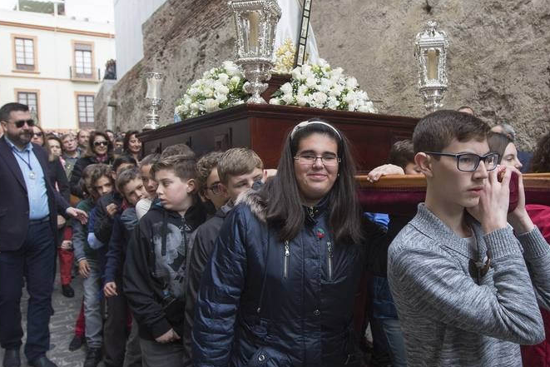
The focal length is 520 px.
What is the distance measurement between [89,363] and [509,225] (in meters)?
4.18

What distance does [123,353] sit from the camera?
4.09m

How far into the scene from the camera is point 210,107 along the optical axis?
4.21 metres

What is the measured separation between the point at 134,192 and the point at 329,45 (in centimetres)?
564

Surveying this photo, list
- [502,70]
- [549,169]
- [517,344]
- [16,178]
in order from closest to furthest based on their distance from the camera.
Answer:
[517,344]
[549,169]
[16,178]
[502,70]

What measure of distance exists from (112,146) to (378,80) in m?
4.17

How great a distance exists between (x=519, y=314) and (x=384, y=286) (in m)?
1.75

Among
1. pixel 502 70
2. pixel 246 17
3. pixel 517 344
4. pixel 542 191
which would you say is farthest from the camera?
pixel 502 70

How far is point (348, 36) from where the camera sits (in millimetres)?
8172

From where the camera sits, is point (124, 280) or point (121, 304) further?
point (121, 304)

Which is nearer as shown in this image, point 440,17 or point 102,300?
point 102,300

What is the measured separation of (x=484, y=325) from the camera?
1.42 metres

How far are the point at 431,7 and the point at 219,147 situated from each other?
13.5 feet

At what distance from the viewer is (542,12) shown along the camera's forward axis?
5.04 meters

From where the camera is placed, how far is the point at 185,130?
187 inches

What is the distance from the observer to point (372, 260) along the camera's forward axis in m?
2.36

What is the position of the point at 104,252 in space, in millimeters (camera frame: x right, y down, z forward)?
(-1457, 604, 4766)

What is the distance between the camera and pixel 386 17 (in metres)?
7.37

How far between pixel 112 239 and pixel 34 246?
1.44m

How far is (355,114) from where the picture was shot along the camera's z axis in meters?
3.78

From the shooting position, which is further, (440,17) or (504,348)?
(440,17)

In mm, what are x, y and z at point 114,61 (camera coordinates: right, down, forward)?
(-7501, -5801, 26083)

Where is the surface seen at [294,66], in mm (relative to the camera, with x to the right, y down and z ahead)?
(195, -1019, 4582)
